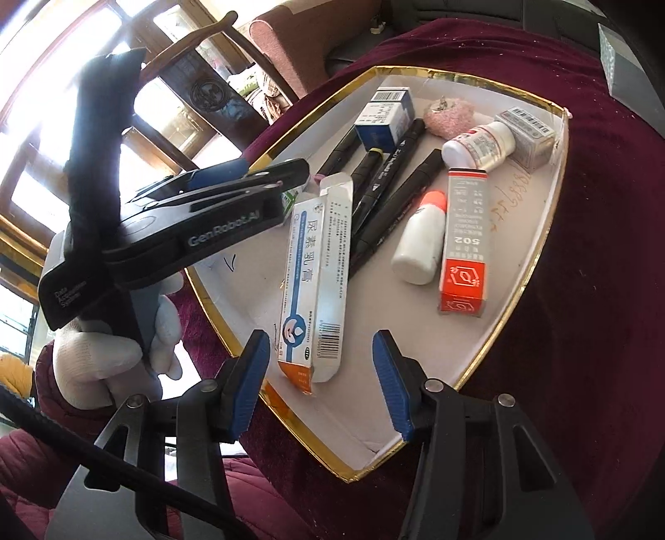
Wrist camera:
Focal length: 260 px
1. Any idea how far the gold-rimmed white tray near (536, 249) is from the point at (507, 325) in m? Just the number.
0.042
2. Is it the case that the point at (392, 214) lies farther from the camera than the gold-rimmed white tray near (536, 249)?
yes
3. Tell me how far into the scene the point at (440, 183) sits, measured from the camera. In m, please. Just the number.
0.138
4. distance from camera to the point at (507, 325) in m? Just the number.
0.092
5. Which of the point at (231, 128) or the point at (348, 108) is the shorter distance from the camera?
point at (348, 108)
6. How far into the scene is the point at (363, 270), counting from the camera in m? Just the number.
0.139
